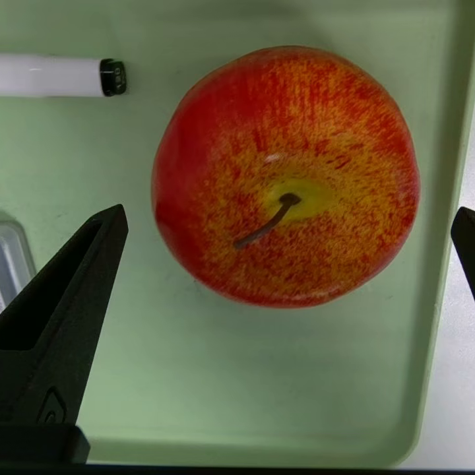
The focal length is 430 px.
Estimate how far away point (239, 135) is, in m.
0.10
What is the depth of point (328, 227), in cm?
11.3
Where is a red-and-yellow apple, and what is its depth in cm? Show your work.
Location: (284, 175)
Edges: (164, 239), (404, 120)
Apparent size = sqrt((404 - 164)^2 + (239 - 120)^2) = 268 px
Real size ≈ 7.2 cm
Distance from the camera = focal length * real size / apparent size = 430 * 7.2 / 268 = 11.6 cm
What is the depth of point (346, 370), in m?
0.22
